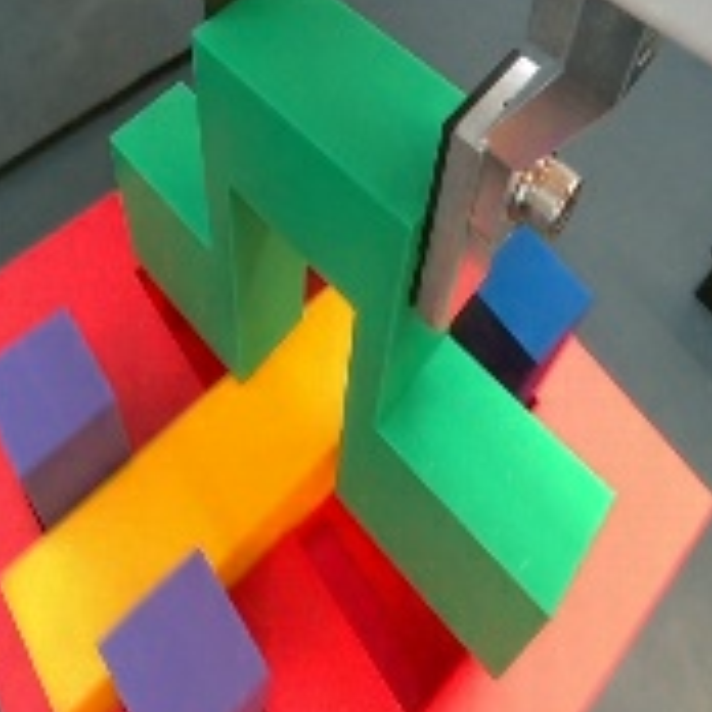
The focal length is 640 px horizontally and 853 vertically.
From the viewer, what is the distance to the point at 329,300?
23.1 cm

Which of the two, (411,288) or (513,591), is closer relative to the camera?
(411,288)

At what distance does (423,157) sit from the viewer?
130mm

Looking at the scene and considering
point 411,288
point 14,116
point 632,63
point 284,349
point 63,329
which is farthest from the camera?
point 14,116

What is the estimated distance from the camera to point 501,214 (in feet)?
0.366

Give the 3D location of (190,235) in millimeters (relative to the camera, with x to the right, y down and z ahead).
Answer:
(-51, -28, 194)

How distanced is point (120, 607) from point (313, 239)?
0.099 meters

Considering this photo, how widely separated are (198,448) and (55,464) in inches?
1.76

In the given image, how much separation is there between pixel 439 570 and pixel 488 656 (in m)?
0.023

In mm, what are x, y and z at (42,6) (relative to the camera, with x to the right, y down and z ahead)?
(-170, -143, 324)

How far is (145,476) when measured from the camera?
19.5cm

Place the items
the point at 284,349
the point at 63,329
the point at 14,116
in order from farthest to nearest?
the point at 14,116 > the point at 284,349 > the point at 63,329

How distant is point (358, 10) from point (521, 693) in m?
0.335

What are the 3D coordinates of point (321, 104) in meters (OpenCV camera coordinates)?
(-0.008, -0.040, 0.135)

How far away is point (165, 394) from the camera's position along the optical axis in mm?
238

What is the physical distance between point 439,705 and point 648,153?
304 mm

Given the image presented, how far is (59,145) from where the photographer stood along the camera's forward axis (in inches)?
13.58

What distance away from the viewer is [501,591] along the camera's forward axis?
0.164 meters

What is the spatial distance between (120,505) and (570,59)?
6.10 inches

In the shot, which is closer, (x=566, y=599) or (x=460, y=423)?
(x=460, y=423)

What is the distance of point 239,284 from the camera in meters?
0.189

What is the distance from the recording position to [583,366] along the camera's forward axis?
27.2 cm

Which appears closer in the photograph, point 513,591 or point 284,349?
point 513,591
